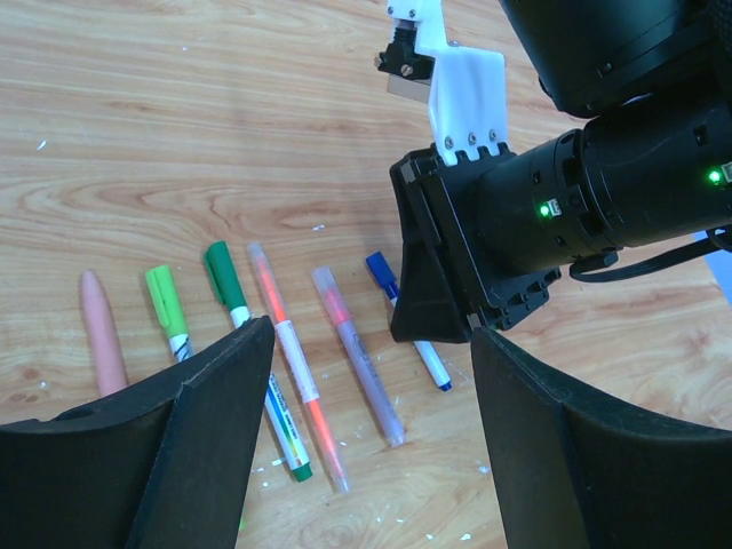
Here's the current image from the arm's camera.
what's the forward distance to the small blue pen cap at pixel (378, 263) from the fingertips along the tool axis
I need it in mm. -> Around 127 mm.
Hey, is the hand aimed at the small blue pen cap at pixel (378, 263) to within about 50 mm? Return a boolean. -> False
